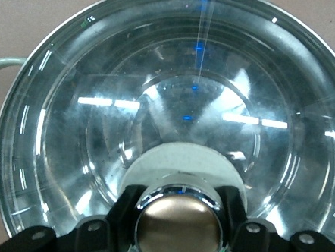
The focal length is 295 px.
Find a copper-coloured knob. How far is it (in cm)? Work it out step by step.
Location: (177, 231)
Endpoints: (136, 234), (221, 234)
Apparent size = 221 - 136 = 85 px
Actual size ≈ 3.8 cm
Distance = focal length * actual size / apparent size = 295 * 3.8 / 85 = 13.2 cm
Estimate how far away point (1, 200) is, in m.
0.185
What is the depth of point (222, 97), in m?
0.199
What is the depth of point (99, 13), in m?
0.174
